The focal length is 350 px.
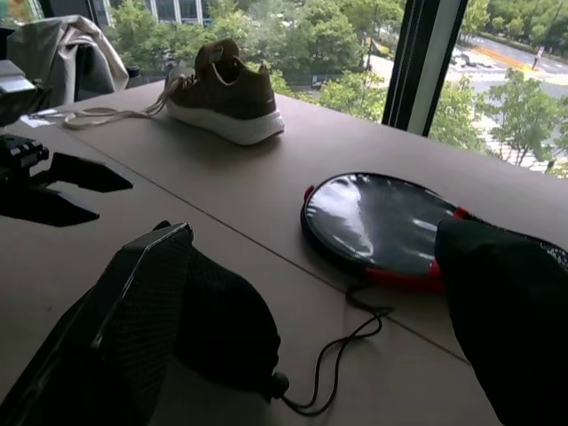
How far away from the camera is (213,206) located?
15.80 inches

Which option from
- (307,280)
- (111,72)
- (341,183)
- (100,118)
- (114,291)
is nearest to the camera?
(114,291)

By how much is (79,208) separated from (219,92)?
29.0 centimetres

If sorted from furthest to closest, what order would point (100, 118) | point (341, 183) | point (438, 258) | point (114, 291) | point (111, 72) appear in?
point (111, 72) > point (100, 118) > point (341, 183) > point (438, 258) > point (114, 291)

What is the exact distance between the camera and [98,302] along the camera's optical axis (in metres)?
0.06

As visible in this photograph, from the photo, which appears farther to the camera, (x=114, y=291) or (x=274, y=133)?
(x=274, y=133)

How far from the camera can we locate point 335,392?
0.22 meters

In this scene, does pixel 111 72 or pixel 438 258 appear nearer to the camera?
pixel 438 258

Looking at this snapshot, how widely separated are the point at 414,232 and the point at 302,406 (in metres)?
0.21

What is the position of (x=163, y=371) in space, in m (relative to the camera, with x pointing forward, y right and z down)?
(0.075, -0.024, 0.032)

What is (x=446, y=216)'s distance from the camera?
379mm

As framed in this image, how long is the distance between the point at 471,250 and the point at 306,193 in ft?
1.11

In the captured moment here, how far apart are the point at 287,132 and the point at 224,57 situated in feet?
0.50

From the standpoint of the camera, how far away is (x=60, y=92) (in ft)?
2.75

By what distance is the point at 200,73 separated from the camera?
0.49 meters

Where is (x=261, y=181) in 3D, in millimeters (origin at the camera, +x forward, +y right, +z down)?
(453, -21, -45)

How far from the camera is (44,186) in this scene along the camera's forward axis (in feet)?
0.87

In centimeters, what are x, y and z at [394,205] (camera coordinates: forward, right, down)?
(38.8, 12.7, -1.3)

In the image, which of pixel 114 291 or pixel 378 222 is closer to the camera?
pixel 114 291

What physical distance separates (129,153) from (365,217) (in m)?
0.35

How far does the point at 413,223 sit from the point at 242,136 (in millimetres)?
265

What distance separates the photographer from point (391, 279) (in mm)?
293

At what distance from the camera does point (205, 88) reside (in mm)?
487
